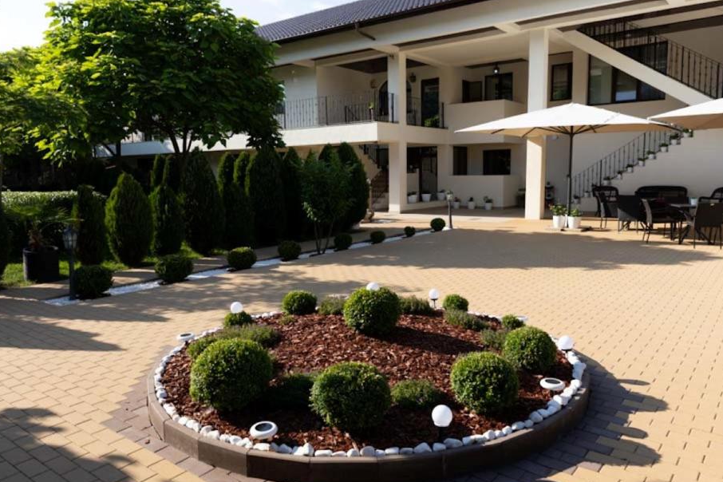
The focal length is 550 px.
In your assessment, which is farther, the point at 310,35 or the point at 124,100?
the point at 310,35

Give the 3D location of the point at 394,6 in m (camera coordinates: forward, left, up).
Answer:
(20.97, -1.28, 8.95)

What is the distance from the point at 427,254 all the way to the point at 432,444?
29.3 ft

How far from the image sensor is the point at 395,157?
21120 mm

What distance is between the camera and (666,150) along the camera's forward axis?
17.2m

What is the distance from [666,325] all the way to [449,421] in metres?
4.27

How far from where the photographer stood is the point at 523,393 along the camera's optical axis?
415 cm

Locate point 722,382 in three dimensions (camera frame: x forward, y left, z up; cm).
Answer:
(466, -312, -122)

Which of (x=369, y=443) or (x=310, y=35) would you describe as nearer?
(x=369, y=443)

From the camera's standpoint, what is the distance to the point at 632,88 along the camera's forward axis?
1988cm

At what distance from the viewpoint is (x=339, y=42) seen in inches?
838

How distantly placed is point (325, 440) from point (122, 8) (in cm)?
1179

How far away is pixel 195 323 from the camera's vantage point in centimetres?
691

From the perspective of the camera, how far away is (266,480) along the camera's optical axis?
333cm

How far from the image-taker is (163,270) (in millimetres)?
9400

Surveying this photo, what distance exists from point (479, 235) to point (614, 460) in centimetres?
1173

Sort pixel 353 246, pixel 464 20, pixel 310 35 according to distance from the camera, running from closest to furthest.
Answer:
pixel 353 246, pixel 464 20, pixel 310 35

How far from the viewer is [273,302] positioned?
7.96 metres

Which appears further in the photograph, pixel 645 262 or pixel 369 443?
pixel 645 262

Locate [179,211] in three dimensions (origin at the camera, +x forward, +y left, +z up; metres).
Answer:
(11.90, 3.88, 0.64)

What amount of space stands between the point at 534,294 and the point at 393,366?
4.31m

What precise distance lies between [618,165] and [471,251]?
10.6 meters

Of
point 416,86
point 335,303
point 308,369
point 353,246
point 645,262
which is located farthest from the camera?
point 416,86
